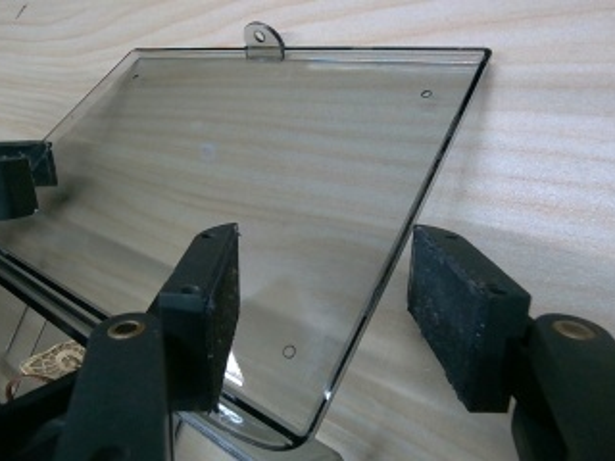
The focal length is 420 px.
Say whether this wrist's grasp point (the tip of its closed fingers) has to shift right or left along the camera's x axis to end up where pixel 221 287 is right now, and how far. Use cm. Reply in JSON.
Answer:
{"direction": "left", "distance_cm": 2.0}

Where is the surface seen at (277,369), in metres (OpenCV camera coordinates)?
(-0.010, 0.045, 0.135)

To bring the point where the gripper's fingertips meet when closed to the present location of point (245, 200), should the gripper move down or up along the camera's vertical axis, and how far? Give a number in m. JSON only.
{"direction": "up", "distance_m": 0.020}

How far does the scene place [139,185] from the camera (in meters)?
0.19

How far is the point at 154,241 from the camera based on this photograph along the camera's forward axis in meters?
0.18

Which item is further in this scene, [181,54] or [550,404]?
[181,54]

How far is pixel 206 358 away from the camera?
0.233ft

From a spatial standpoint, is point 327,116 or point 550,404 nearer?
point 550,404

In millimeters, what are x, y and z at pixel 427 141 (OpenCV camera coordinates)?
(38, -28, 135)

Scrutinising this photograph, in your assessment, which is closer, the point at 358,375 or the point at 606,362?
the point at 606,362

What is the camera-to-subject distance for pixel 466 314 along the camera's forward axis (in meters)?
0.08

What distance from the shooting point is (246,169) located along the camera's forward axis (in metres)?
0.17

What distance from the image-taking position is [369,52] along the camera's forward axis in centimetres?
15.5

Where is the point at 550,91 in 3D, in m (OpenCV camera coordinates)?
(0.070, -0.040, 0.122)

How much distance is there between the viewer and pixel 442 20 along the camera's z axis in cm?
14.5

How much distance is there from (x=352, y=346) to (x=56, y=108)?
0.24 metres

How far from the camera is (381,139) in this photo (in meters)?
0.14

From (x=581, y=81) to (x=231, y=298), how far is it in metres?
0.11

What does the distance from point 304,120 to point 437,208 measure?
0.06 meters

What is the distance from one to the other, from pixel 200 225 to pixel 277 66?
0.07 metres

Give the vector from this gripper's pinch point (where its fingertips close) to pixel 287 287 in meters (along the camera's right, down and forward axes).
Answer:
(-0.011, 0.011, 0.030)

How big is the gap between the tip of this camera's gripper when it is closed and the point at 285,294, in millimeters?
34

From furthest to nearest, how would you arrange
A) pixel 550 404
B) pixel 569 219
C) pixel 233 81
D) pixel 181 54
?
1. pixel 181 54
2. pixel 233 81
3. pixel 569 219
4. pixel 550 404

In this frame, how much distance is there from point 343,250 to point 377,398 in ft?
0.15

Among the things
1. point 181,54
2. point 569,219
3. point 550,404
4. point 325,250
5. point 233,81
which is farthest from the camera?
point 181,54

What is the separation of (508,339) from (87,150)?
22.4 centimetres

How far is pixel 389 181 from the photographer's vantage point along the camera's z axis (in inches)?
5.39
